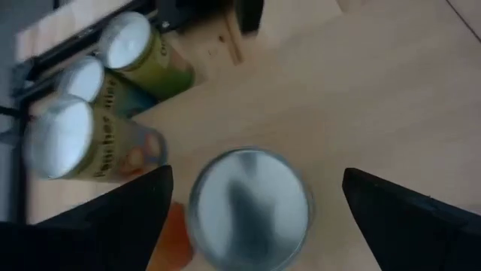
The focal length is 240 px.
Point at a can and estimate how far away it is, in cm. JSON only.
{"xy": [136, 52], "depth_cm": 24.4}
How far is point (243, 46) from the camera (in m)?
0.321
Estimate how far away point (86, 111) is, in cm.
18.5
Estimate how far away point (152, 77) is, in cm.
27.1
